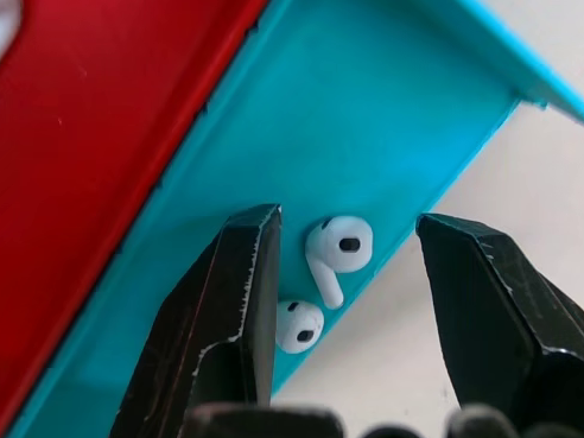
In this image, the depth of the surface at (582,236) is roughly 14.2 cm.
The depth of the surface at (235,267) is 7.3 cm.
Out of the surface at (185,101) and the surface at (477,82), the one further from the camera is the surface at (477,82).
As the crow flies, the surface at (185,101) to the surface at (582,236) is 12.7 cm.
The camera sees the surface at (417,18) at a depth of 10.0 cm.
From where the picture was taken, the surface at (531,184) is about 12.7 cm away.
